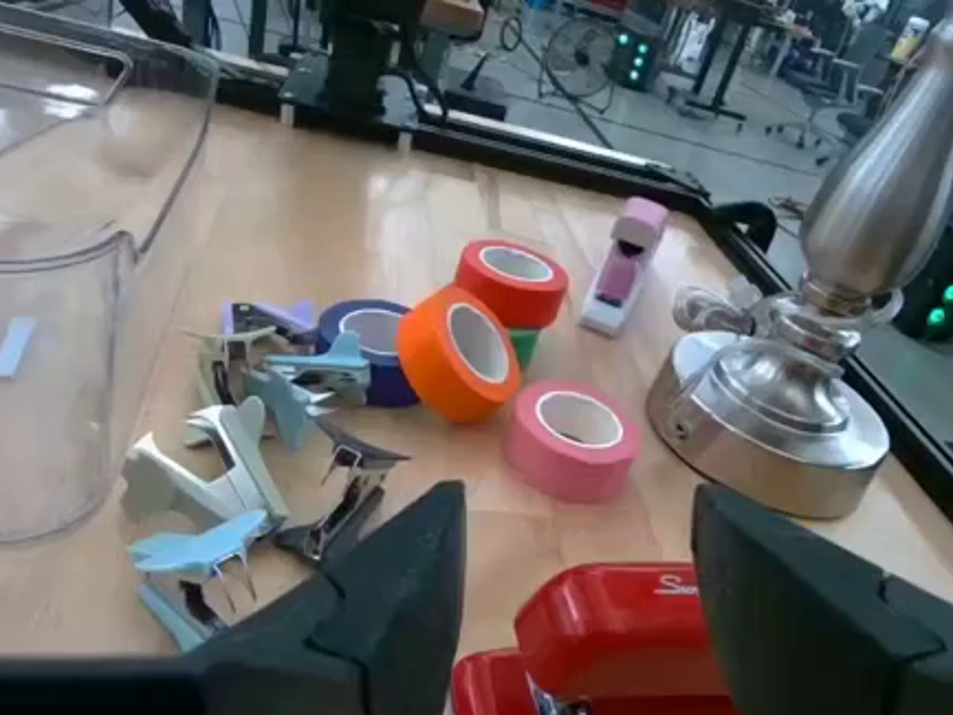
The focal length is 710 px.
Prompt: How much jaw opening does the plain pink roll seen at (573,441) require in mm? Roughly is fine. Leave out the unit.
Response: 57

Prompt: Work out how far the plain pink roll seen at (573,441) is from the red roll seen at (513,278). (in mm) Roughly is fine. Leave out the unit.
Response: 108

